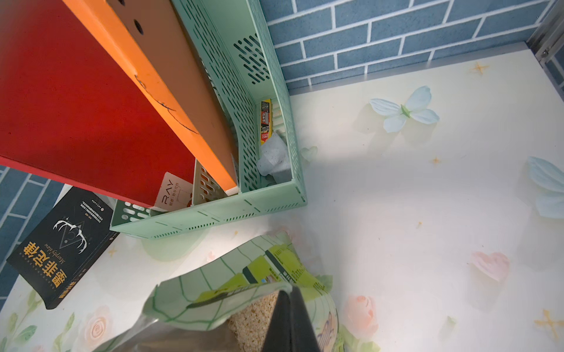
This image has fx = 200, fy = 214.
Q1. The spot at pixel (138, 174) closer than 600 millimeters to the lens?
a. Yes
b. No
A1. a

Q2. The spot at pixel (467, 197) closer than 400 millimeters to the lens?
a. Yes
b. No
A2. a

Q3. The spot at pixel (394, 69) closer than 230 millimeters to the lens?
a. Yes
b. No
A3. b

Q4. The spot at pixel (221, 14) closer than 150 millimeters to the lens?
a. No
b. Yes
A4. a

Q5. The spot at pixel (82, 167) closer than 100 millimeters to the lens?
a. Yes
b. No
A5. b

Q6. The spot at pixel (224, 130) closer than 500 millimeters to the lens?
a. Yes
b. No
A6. a

